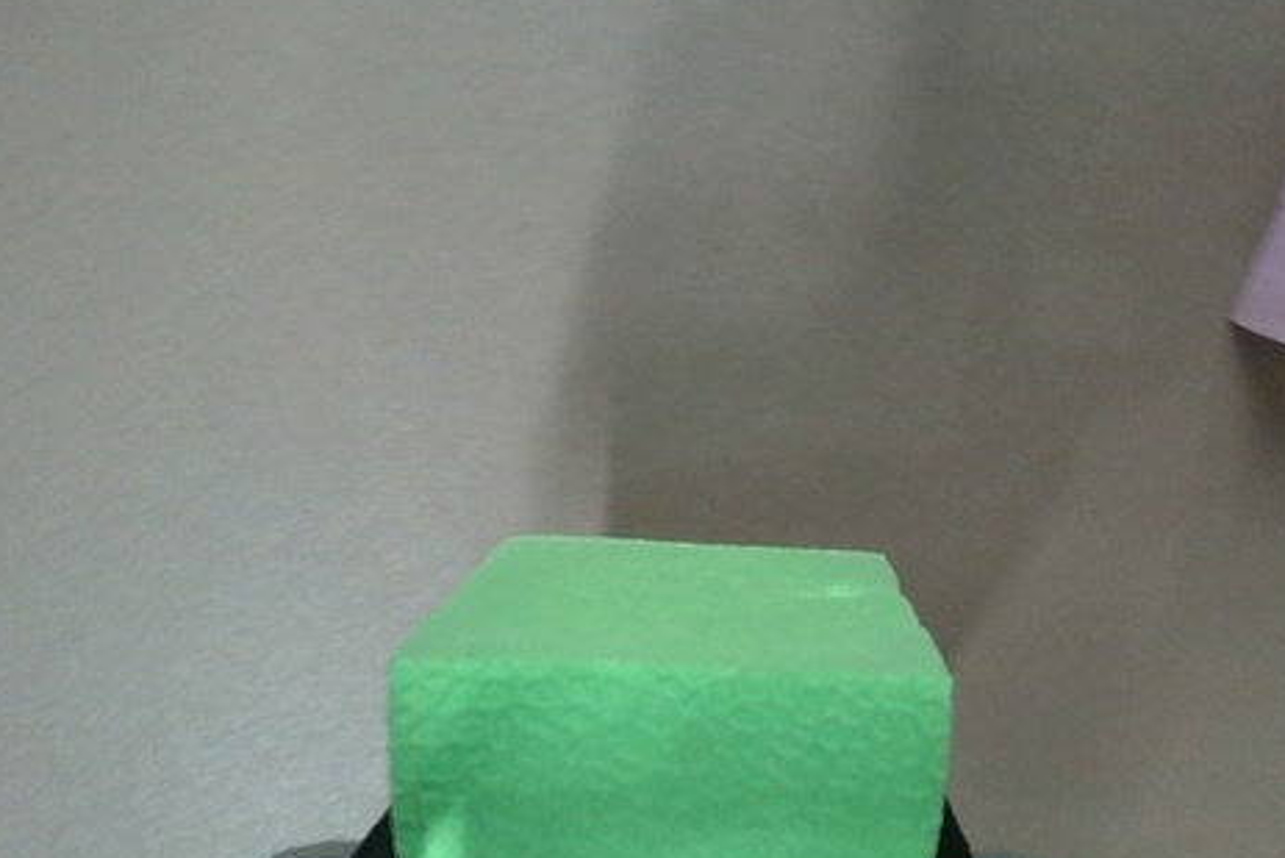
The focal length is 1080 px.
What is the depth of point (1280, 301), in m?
0.184
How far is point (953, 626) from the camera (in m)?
0.205
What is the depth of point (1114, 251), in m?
0.196
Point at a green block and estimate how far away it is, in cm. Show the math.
Location: (670, 753)
Edge pixels: (395, 803), (942, 803)
Size in the image = 942 − 395 = 547 px
Physical size ≈ 5.9 cm
Depth = focal length × physical size ÷ size in the image = 1080 × 5.9 ÷ 547 = 11.6 cm
